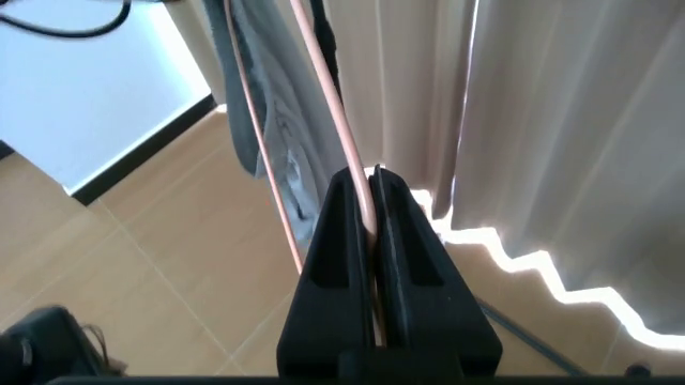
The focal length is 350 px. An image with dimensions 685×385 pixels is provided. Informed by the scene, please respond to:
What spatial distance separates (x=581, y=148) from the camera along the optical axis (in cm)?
61.7

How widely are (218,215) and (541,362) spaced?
46.10 inches

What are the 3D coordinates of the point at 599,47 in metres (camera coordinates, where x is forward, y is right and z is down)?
(0.472, 0.356, -0.199)

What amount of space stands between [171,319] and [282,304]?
0.42 m

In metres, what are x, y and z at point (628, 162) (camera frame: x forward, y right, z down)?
(0.585, 0.492, -0.051)

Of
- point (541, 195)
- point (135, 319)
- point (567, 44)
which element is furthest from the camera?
point (135, 319)

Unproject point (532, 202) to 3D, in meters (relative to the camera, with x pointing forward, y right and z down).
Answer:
(0.806, 0.447, 0.025)

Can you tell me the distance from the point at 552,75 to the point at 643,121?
5.83 inches

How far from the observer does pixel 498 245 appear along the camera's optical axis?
101.5cm

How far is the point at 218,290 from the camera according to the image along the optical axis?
4.060 ft

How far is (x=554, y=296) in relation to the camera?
3.068 feet

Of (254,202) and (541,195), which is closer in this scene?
(541,195)

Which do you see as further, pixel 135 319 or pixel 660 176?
pixel 135 319

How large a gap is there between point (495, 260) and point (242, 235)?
879 mm

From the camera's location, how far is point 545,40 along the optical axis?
1.655ft

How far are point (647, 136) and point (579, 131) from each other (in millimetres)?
90

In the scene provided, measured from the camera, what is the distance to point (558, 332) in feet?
2.95

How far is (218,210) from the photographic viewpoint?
1395mm

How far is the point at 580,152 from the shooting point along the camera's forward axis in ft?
2.05

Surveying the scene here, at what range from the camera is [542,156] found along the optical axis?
68.2 cm

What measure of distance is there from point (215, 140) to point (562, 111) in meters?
1.38

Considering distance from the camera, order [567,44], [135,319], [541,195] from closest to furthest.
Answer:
1. [567,44]
2. [541,195]
3. [135,319]
